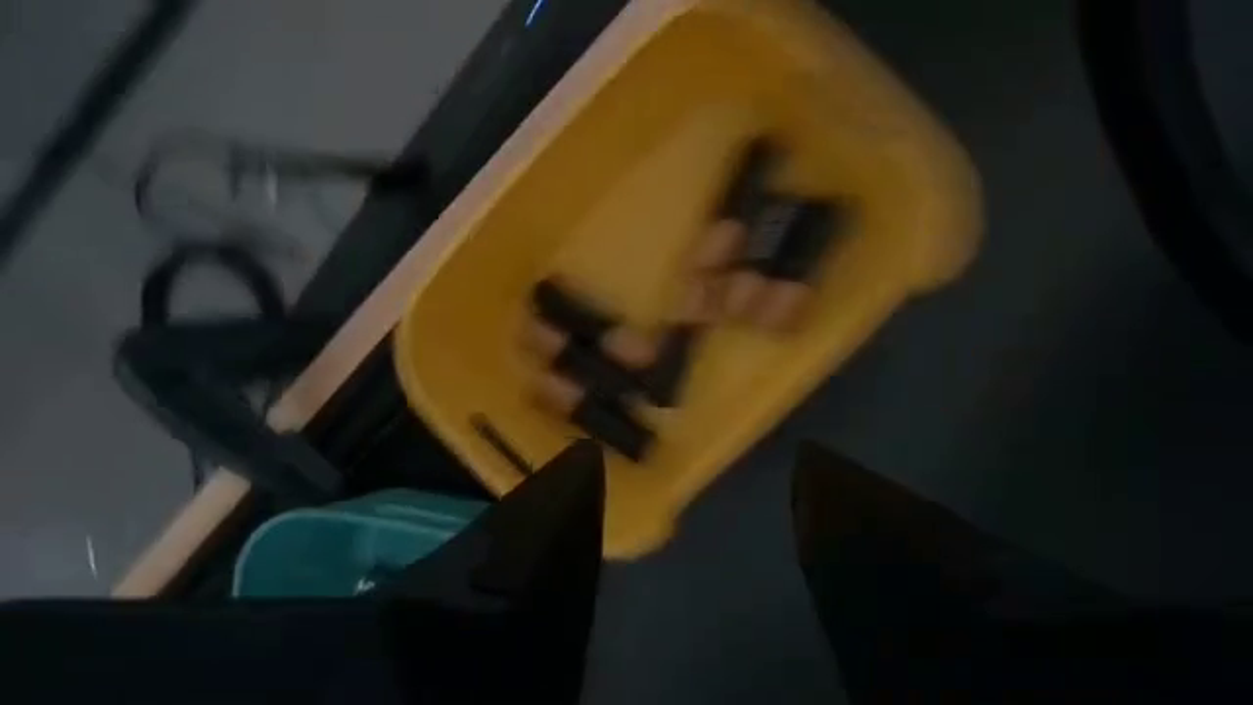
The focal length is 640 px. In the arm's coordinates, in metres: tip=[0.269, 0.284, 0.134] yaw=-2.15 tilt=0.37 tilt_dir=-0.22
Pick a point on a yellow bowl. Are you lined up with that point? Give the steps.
Yellow bowl: at (701, 75)
Going straight down, the gripper lands at: (705, 410)
Offset right in the image ≈ 0.000 m
Offset up in the image ≈ 0.108 m
Image right, in the arm's axes = (cos(yaw), sin(yaw)) = (cos(-2.15), sin(-2.15)) = (-0.547, -0.837)
Image up, in the arm's axes = (-sin(yaw), cos(yaw)) = (0.837, -0.547)
Move = offset right · image right + offset up · image up = 0.000 · (-0.547, -0.837) + 0.108 · (0.837, -0.547) = (0.090, -0.059) m
Goal = tip + move = (0.269, 0.284) + (0.090, -0.059) = (0.359, 0.225) m
Distance to move = √(0.090² + (-0.059)²) = 0.108 m
Lined up (within 0.02 m)? 0.108 ≥ 0.02, so no
